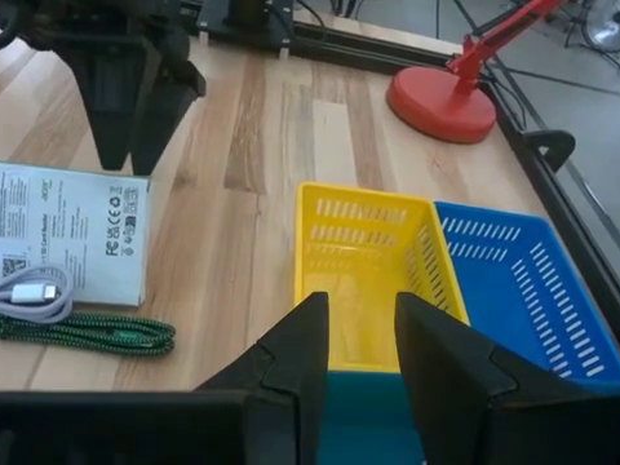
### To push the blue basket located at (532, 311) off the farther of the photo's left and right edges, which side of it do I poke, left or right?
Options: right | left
right

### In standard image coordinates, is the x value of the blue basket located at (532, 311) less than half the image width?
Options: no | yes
no

